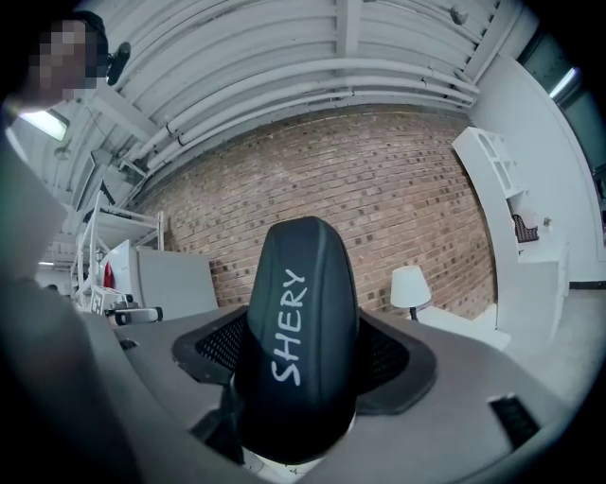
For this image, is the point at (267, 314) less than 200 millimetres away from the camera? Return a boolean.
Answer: True
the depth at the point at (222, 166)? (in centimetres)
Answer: The point at (222, 166) sits about 107.8 centimetres away.
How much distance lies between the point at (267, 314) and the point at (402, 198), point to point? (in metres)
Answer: My estimate is 1.145 metres.
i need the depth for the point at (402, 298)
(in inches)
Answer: That's 23.7 inches.
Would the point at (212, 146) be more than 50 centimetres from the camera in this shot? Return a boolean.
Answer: True
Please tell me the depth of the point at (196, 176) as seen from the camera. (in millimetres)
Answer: It's 1105 millimetres away.
